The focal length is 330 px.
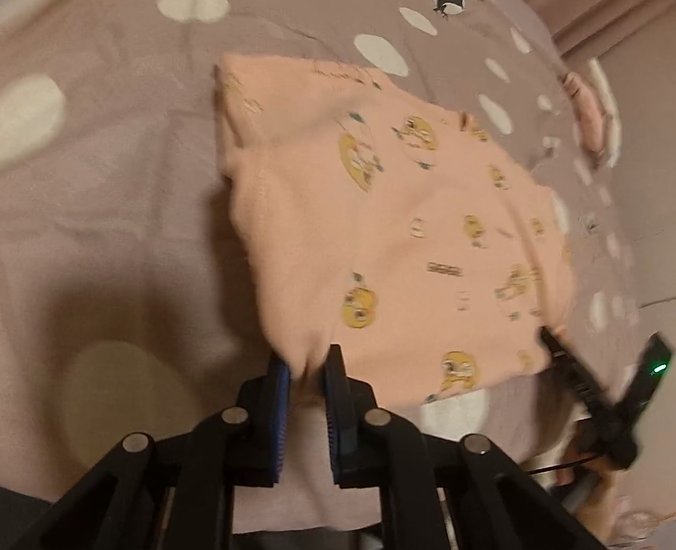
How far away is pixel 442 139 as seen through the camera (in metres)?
0.236

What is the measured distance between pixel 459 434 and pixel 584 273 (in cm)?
37.9

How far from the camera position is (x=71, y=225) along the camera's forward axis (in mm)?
114

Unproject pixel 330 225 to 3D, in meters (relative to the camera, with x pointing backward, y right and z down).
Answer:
(-0.140, -0.003, -0.021)

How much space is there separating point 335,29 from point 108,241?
28.7cm

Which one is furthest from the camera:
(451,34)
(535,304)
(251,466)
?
(451,34)

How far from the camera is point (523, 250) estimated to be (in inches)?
10.30

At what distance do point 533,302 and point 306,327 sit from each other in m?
0.246

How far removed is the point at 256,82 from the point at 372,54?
0.557 feet

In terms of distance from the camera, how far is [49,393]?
0.305 ft

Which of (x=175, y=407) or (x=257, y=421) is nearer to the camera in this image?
(x=257, y=421)

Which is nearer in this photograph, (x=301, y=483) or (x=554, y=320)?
(x=301, y=483)

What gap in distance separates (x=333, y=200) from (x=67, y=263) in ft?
0.428

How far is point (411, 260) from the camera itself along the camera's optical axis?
0.609 feet

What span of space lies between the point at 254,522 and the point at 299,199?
0.531 ft

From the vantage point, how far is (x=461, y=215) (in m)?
0.220

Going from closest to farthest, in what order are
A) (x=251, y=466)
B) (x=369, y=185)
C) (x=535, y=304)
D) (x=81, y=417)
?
(x=251, y=466) < (x=81, y=417) < (x=369, y=185) < (x=535, y=304)

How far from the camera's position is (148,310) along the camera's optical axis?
0.416 feet

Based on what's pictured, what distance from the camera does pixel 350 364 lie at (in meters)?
0.149

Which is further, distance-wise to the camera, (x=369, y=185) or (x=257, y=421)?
(x=369, y=185)

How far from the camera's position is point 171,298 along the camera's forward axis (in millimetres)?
133

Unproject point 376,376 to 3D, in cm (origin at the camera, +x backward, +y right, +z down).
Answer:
(-15.3, 1.9, 5.0)

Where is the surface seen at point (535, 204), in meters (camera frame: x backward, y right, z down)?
(-0.292, 0.211, -0.073)
